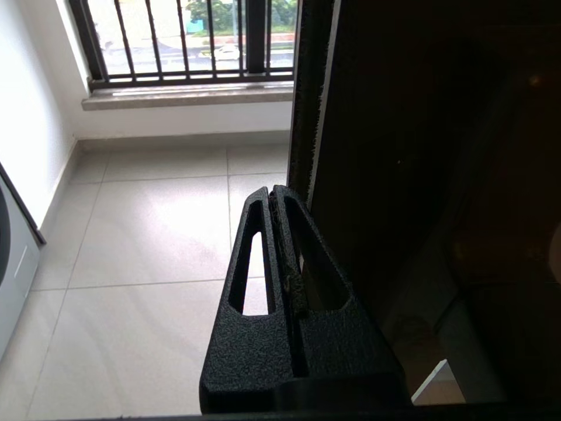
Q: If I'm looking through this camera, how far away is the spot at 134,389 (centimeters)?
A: That's 106.4 cm.
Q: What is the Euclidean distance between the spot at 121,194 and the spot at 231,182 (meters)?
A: About 0.489 m.
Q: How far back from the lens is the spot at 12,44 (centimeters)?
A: Approximately 127.0 cm.
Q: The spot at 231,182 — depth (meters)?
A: Its depth is about 1.686 m.
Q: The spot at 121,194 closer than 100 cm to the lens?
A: No.
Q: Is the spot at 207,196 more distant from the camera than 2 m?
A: No.
